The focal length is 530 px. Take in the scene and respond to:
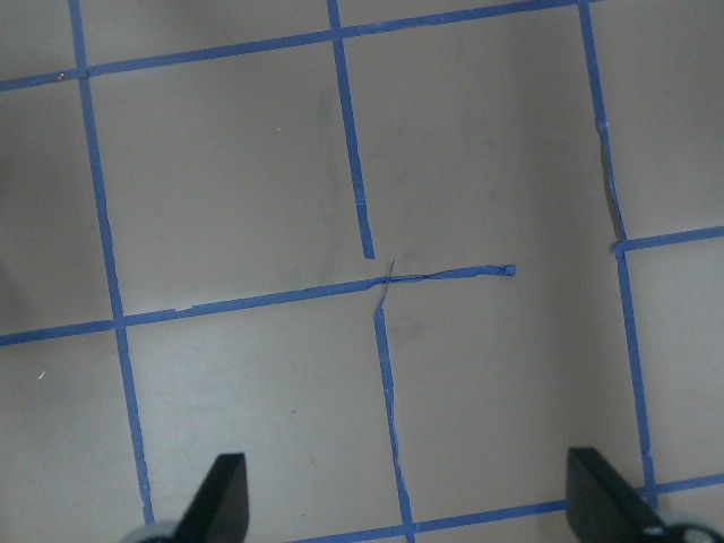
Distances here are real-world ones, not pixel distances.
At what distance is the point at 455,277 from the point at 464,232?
4.4 cm

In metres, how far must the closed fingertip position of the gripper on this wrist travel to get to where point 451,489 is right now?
0.38

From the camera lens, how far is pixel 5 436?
1.629ft

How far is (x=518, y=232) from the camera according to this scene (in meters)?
0.50

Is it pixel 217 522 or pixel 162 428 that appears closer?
pixel 217 522

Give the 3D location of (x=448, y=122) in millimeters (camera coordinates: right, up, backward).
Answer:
(81, 144, -500)

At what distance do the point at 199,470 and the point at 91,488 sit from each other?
105 millimetres

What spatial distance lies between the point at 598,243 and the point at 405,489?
0.980 ft

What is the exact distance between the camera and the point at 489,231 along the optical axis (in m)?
0.50

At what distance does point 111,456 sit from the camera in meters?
0.50

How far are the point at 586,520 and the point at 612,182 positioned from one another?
0.44m

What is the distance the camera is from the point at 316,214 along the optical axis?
1.638 feet

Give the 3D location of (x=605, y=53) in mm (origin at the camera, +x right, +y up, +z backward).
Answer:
(232, 210, -501)

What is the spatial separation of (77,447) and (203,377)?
0.449 feet

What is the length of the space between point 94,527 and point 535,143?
0.56 meters

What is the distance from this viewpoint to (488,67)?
0.50 m

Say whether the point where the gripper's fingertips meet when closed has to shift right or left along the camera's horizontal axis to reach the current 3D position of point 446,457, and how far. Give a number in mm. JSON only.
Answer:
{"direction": "right", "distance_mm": 67}

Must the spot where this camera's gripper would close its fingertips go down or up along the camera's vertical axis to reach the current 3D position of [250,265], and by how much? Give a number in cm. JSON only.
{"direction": "up", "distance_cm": 6.5}

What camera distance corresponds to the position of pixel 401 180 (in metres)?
0.50

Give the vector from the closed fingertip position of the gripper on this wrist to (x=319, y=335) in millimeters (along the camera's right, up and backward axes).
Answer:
(-54, -1, -339)

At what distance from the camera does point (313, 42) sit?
0.50m

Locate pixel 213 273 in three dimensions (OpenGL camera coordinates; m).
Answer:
(-0.142, 0.000, -0.498)

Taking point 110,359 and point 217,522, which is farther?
point 110,359

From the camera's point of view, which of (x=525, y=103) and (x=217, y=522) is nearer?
(x=217, y=522)

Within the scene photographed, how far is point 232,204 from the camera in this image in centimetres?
49.8
